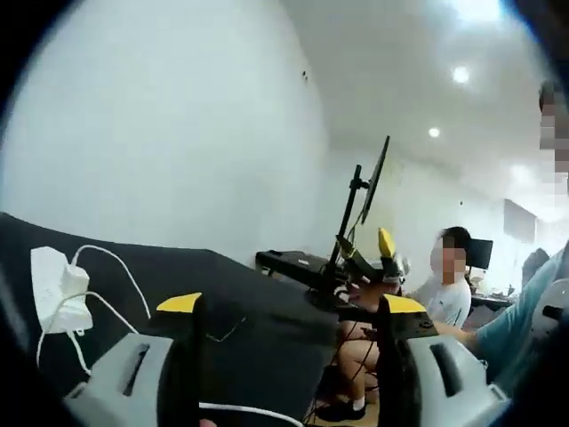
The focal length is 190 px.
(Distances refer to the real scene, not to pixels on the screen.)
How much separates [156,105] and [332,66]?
64.92 inches

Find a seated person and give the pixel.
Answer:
(444, 289)

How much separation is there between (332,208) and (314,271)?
53.85 inches

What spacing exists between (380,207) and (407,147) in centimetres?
95.5

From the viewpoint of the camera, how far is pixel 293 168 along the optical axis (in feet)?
5.30

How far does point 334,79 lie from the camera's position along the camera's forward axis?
5.022 feet

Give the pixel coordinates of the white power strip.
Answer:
[49, 286]

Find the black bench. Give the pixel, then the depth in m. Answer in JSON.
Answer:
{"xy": [257, 311], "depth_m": 0.426}

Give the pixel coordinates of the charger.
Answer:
[74,283]

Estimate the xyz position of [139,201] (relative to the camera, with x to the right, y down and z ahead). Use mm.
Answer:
(-523, -43, 510)

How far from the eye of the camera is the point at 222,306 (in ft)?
1.28

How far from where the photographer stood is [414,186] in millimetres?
2226

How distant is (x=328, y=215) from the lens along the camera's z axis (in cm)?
248.5

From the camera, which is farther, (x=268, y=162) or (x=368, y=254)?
(x=368, y=254)

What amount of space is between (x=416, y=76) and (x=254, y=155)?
1670mm

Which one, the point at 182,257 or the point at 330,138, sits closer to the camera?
the point at 182,257

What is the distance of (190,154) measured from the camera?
0.68 meters

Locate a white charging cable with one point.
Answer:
(125,268)

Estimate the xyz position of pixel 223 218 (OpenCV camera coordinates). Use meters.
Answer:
(-0.344, 0.024, 0.971)

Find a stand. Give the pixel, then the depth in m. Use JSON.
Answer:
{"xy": [348, 210], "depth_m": 1.047}

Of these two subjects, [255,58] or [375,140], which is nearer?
[255,58]

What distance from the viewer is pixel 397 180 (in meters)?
2.31

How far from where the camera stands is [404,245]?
217.2 cm
